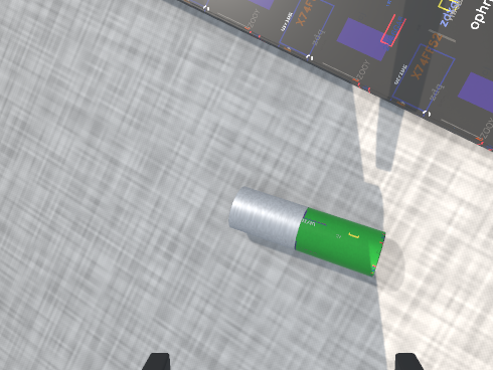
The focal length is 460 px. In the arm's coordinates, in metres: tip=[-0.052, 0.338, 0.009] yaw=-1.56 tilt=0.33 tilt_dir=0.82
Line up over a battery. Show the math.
Battery: at (307, 230)
Where the gripper would land: (315, 306)
Offset right in the image: about 0.000 m
Offset up in the image: about 0.040 m
Image right, in the arm's axes = (cos(yaw), sin(yaw)) = (cos(-1.56), sin(-1.56)) = (0.011, -1.000)
Image up, in the arm's axes = (-sin(yaw), cos(yaw)) = (1.000, 0.011)
Move = offset right * image right + offset up * image up = 0.000 * (0.011, -1.000) + 0.040 * (1.000, 0.011) = (0.040, 0.000) m
Target = tip + move = (-0.052, 0.338) + (0.040, 0.000) = (-0.012, 0.338) m
Distance to move = sqrt(0.040^2 + 0.000^2) = 0.040 m
Lined up before moving (within 0.02 m)? 0.040 >= 0.02, so no
